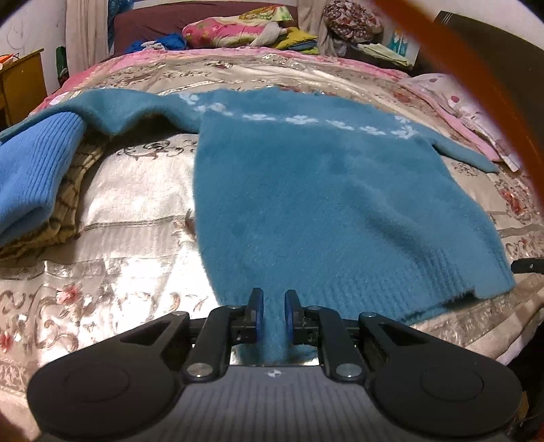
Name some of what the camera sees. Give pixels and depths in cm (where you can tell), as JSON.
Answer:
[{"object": "blue knit", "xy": [31, 176]}, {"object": "sweater", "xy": [326, 190], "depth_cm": 27.6}, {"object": "orange strap", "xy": [503, 102]}]

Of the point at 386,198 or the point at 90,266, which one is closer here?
the point at 90,266

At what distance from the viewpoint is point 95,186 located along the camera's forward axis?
0.816 feet

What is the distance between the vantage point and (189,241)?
22.5cm

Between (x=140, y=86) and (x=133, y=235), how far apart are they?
1.715ft

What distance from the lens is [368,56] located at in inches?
52.54

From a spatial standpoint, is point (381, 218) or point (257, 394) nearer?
point (257, 394)

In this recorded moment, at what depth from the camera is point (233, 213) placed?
0.23 m

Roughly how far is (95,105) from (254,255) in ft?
0.97

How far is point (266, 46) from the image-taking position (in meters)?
1.39

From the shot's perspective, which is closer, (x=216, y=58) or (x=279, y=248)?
(x=279, y=248)

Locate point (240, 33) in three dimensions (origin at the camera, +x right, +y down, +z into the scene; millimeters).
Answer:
(-224, -1358, 1292)

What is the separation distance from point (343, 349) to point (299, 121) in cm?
39.9

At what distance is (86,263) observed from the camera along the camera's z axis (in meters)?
0.19

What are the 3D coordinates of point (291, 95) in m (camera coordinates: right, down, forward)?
(0.040, -0.306, 0.491)

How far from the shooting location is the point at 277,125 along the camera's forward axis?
359mm

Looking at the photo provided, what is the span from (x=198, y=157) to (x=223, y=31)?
1662 millimetres

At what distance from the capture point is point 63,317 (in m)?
0.15
